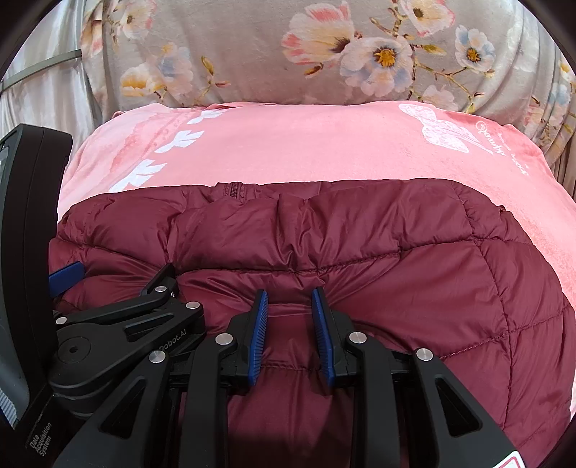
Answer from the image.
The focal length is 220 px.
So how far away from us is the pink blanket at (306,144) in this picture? Close to 33.4 centimeters.
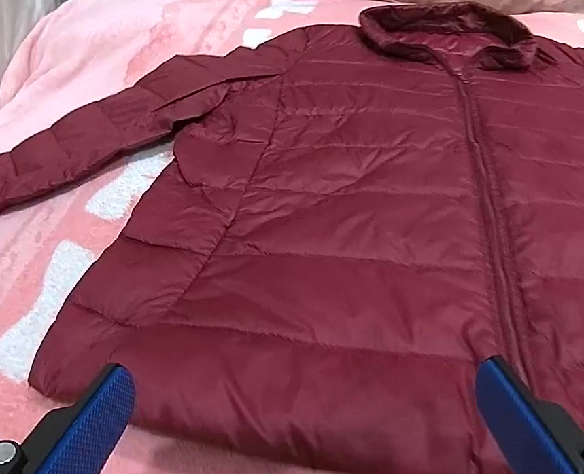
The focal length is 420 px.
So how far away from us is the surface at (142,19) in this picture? Close to 54.2 centimeters.
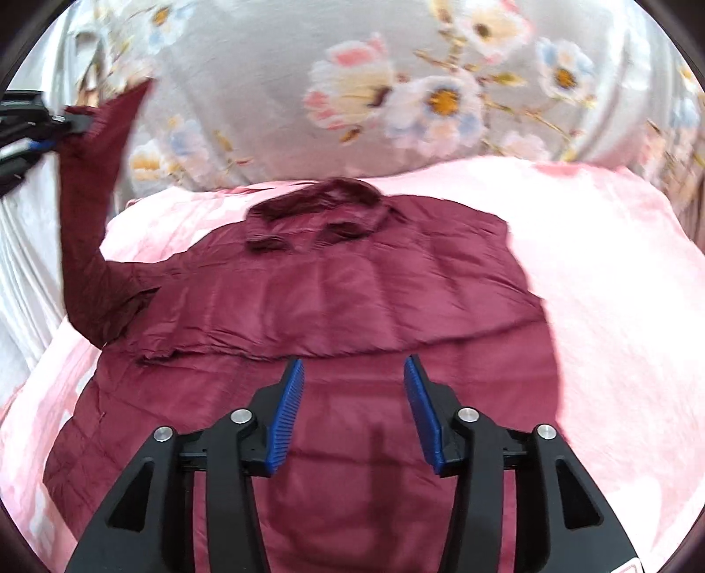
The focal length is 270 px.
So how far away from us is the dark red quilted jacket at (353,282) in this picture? Close to 28.0 centimeters.
